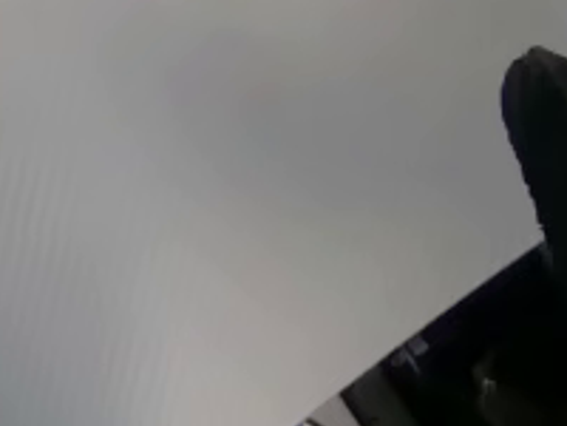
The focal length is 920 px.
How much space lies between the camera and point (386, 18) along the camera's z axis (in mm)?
305

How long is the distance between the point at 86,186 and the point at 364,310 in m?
0.104

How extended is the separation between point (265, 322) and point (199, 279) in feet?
0.089

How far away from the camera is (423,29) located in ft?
1.015

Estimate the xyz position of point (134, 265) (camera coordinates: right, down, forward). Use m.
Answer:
(-0.050, 0.018, 0.308)

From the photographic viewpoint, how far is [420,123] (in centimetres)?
31.8

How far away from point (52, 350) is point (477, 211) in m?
0.151

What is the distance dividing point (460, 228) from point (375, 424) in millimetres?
599

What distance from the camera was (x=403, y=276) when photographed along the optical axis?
1.084 ft

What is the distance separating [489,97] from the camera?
32.1 centimetres

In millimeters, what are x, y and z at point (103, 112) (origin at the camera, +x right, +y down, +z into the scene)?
(-58, -32, 292)

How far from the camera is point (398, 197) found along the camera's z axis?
12.69 inches

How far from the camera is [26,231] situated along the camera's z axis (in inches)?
11.67

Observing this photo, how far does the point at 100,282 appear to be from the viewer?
0.307 m

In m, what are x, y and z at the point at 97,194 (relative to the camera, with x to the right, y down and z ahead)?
(-0.061, -0.006, 0.299)

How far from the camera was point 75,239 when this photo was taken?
30.1cm
